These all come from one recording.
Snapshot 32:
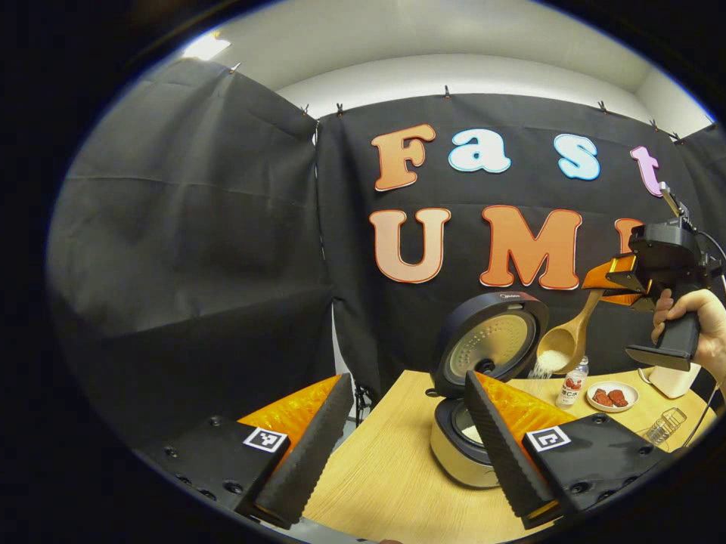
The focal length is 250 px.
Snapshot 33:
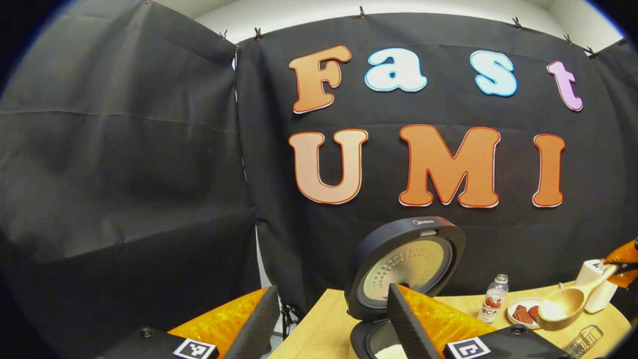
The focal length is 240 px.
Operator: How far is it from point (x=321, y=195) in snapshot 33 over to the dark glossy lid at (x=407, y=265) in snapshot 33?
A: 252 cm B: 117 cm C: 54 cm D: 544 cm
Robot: C: 54 cm
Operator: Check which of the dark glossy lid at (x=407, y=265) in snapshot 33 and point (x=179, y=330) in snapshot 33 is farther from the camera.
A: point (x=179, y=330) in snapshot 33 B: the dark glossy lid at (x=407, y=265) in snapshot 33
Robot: B: the dark glossy lid at (x=407, y=265) in snapshot 33
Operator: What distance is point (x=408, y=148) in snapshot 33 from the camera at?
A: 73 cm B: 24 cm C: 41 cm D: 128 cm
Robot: A: 73 cm
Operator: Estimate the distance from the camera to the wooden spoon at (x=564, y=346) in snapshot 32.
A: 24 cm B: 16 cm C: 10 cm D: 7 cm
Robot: A: 24 cm
